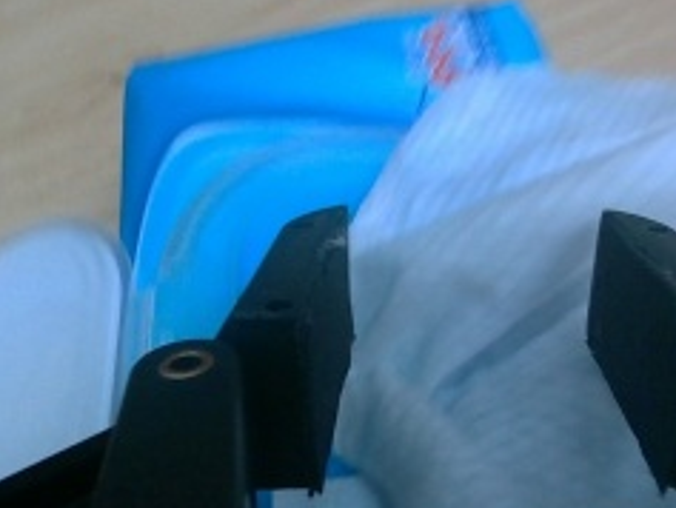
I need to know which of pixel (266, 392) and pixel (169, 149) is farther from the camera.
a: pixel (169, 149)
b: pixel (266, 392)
a: pixel (169, 149)
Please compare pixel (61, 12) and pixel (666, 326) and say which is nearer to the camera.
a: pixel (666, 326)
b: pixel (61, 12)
a: pixel (666, 326)
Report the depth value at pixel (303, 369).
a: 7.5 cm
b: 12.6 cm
a: 7.5 cm
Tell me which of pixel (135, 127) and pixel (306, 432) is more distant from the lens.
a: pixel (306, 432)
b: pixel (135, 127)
b: pixel (135, 127)
